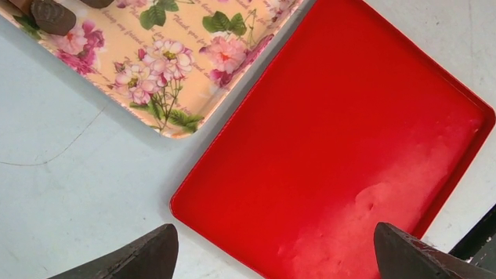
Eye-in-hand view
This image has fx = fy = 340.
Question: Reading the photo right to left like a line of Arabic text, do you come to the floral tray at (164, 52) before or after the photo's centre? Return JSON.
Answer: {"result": "after"}

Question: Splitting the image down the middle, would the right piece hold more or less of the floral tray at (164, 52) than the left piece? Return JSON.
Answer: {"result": "less"}

